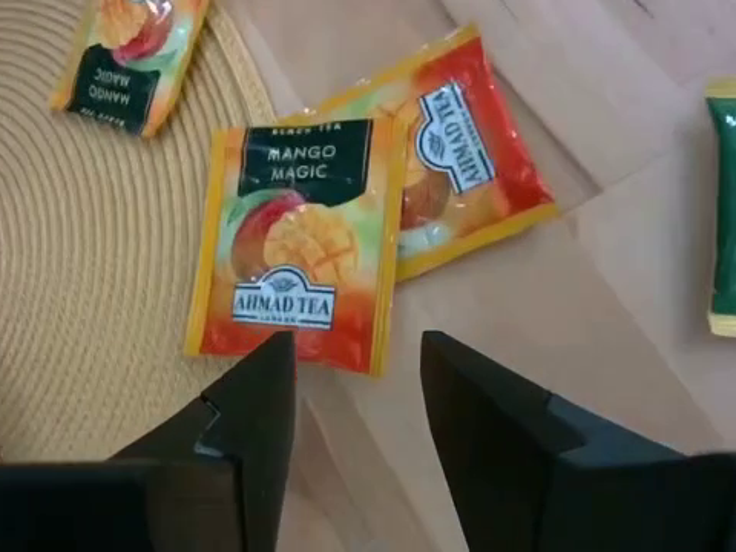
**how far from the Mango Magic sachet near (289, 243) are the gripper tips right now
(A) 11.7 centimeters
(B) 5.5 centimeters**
(B)

